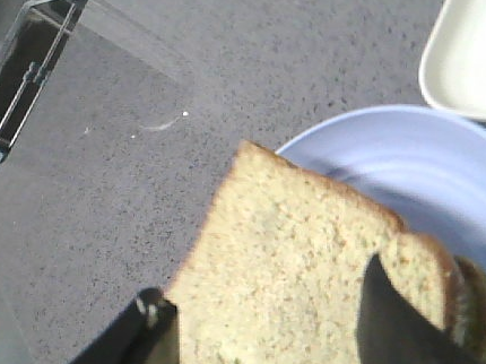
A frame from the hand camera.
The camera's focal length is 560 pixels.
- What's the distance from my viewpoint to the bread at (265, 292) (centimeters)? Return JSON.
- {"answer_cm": 23.3}
